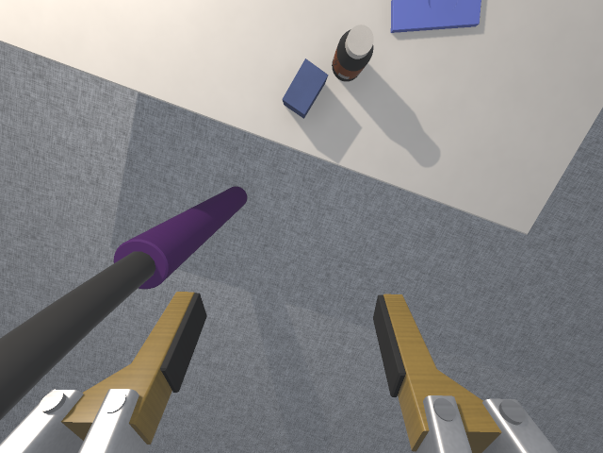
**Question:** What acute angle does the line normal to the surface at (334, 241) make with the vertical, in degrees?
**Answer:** about 0 deg

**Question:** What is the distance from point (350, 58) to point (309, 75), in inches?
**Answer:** about 2.2 inches

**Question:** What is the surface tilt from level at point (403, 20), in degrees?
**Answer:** about 0 deg

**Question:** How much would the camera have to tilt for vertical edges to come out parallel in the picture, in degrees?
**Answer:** about 75 deg

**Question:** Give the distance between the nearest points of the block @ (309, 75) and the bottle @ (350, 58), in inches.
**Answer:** about 0.7 inches

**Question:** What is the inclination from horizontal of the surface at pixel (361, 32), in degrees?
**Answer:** about 0 deg

